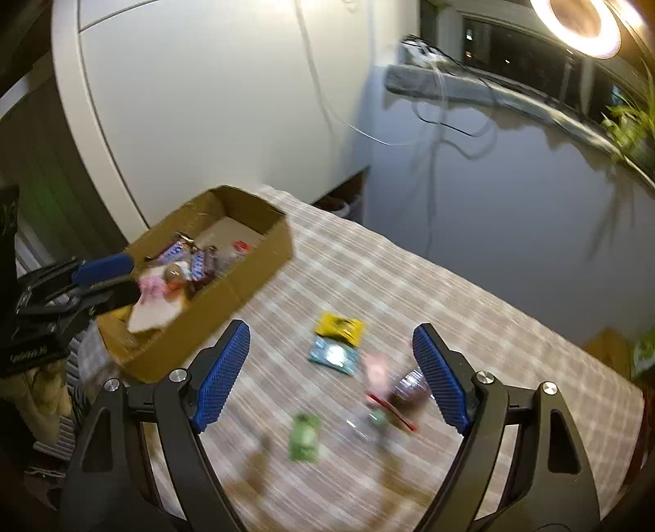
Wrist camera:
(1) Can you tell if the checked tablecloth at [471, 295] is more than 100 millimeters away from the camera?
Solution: Yep.
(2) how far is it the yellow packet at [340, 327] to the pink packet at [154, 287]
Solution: Approx. 228 millimeters.
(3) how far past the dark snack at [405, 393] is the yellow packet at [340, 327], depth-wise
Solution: Approx. 66 millimeters.
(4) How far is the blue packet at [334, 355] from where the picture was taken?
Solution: Approx. 228 millimeters.
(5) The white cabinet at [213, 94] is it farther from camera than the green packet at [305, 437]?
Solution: Yep.
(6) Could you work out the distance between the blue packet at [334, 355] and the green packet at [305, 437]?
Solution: Approx. 84 millimeters.
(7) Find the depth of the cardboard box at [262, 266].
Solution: Approx. 277 millimeters.
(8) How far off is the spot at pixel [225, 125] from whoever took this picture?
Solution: Approx. 346 millimeters.
